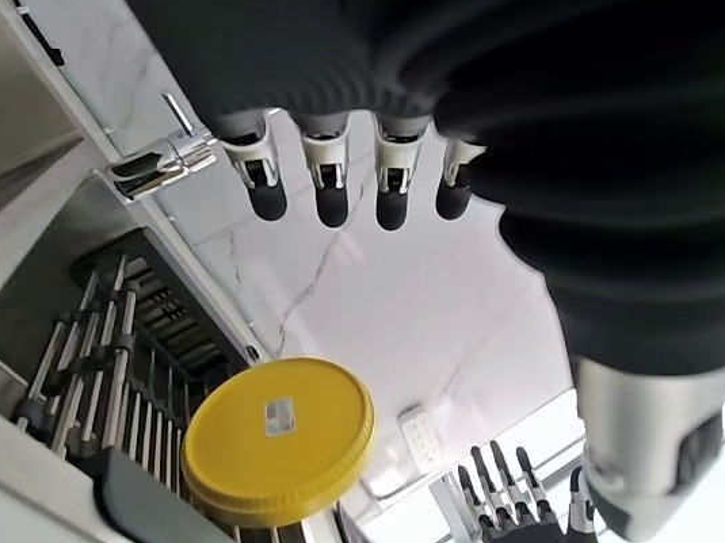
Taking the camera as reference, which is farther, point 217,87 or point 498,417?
point 498,417

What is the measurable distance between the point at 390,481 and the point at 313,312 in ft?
1.794

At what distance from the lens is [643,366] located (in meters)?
0.066

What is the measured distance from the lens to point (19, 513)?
4.77 inches

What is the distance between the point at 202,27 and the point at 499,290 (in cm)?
85.1

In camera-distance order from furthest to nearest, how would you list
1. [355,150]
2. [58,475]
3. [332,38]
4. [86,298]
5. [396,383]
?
1. [396,383]
2. [355,150]
3. [86,298]
4. [58,475]
5. [332,38]

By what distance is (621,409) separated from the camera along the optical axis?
0.074 m

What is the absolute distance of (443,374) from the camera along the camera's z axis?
91.6 cm

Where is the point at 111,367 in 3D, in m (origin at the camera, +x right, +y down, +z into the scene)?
(-0.178, 0.069, 0.316)

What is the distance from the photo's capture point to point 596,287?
0.193 ft

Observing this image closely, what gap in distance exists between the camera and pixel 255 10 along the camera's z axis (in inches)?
2.65

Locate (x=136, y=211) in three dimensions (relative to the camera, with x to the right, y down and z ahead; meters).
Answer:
(-0.223, -0.058, 0.444)

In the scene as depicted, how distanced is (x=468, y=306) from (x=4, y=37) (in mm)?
747

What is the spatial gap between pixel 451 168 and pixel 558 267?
10.9 cm

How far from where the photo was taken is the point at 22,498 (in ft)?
0.407

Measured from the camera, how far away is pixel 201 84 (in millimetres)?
84

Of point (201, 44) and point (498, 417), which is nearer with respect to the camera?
point (201, 44)

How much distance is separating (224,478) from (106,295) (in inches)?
7.34

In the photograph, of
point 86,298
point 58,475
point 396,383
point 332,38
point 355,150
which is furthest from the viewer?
point 396,383

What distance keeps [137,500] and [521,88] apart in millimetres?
208

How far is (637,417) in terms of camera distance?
72 mm

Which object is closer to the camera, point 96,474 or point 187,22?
point 187,22

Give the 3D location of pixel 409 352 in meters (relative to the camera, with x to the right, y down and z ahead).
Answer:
(0.097, 0.167, 0.854)
